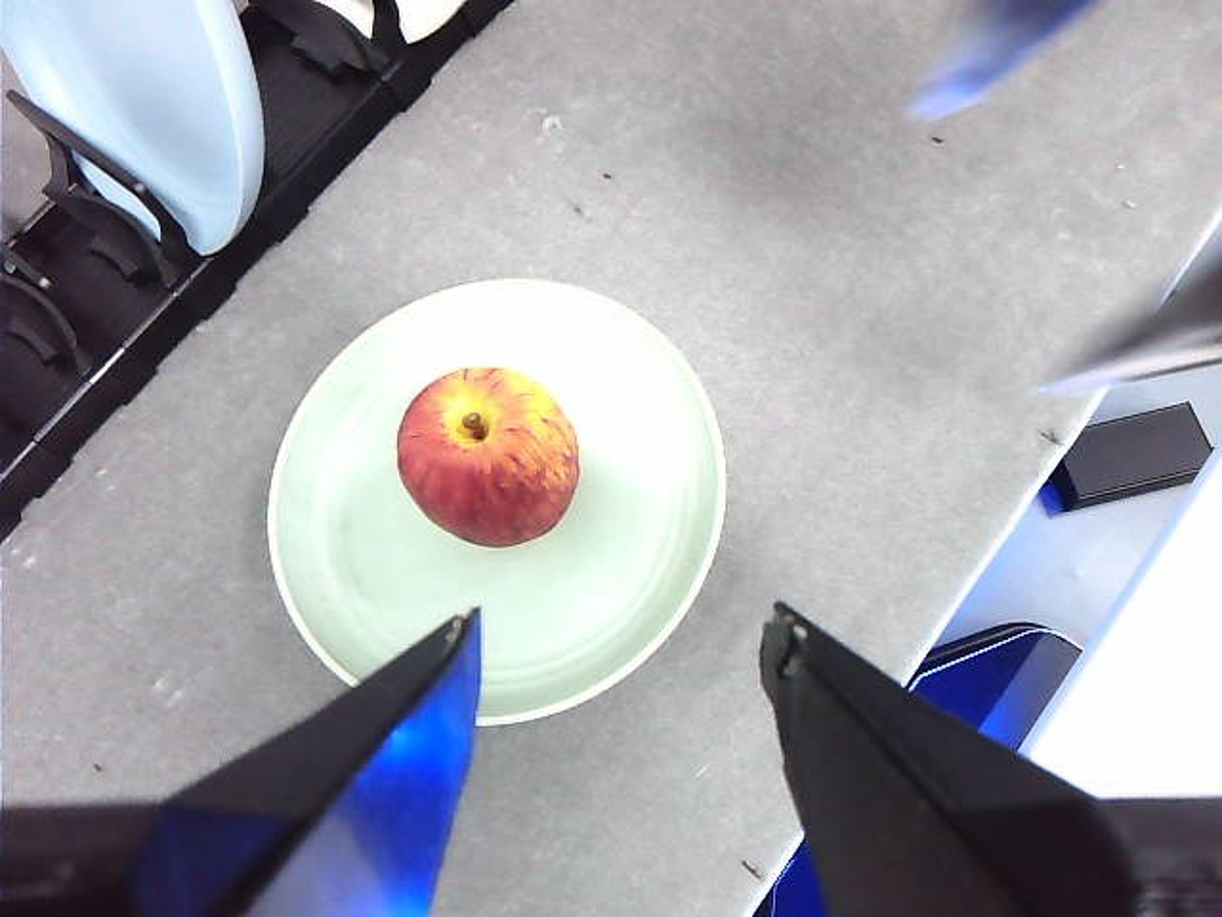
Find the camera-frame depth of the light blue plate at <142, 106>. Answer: 43.1 cm.
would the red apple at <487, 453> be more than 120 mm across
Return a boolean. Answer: False
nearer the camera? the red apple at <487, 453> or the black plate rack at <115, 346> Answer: The red apple.
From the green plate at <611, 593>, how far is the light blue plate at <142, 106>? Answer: 33.4 cm.
